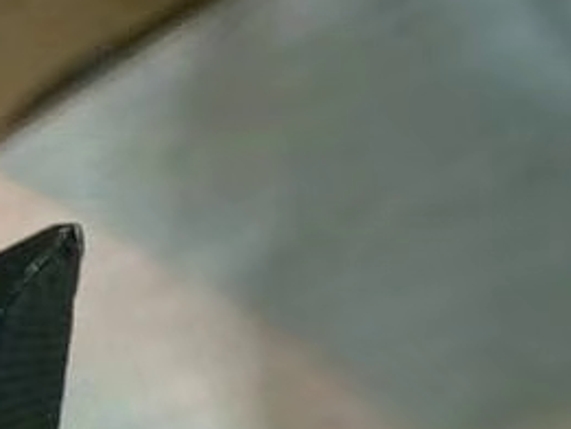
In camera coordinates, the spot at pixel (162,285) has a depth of 814 mm.
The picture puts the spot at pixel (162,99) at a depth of 857 mm.
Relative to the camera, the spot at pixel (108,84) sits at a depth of 894 mm.
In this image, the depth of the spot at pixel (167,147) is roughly 847 mm.
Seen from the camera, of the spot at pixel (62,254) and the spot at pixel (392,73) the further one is the spot at pixel (392,73).
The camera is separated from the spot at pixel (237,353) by 763 mm.
